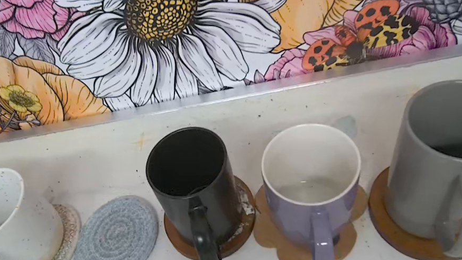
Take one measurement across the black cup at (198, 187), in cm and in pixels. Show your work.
Actual size ≈ 12.2 cm
Endpoints: (169, 134), (228, 239)
Size in pixels = √((228 - 169)² + (239 - 134)²) = 120 px
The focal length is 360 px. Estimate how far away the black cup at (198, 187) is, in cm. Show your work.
Distance = focal length × actual size / size in pixels = 360 × 12.2 / 120 = 36.6 cm
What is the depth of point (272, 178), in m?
0.35
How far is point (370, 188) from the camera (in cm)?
39.7
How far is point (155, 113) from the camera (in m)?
0.56
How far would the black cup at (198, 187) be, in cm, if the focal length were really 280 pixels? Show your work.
Distance = focal length × actual size / size in pixels = 280 × 12.2 / 120 = 28.5 cm
